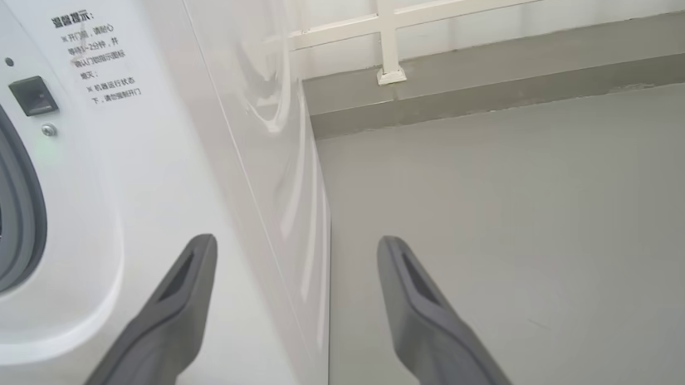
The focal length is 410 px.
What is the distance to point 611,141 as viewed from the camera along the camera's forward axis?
2.590 ft

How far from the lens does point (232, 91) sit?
10.58 inches

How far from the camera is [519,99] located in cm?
92.2

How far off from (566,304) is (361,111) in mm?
552

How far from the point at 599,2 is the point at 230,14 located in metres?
1.010

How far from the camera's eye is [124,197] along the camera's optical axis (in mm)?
230

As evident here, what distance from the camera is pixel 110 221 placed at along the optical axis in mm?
256

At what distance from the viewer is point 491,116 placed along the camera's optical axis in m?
0.916

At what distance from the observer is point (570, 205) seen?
69.2cm

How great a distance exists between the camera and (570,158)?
77.3 centimetres

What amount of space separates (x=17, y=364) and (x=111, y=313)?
16.0 cm

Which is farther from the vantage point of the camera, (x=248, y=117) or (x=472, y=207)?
(x=472, y=207)

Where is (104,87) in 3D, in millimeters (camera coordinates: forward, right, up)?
(188, -120, 53)

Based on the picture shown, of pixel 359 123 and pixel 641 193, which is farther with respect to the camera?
pixel 359 123

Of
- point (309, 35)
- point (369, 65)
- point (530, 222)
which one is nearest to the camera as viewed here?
point (530, 222)

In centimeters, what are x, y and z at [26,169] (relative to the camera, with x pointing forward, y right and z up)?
(24.1, -21.0, 1.5)

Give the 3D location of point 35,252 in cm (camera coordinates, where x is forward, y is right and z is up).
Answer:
(28.7, -24.2, -4.9)

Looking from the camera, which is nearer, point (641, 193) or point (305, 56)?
point (641, 193)

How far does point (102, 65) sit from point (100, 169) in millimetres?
70

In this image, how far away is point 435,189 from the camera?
776 mm

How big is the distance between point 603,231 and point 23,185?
28.20 inches

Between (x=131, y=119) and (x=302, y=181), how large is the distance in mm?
304

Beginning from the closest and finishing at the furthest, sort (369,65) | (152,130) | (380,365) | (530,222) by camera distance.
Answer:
(152,130), (380,365), (530,222), (369,65)
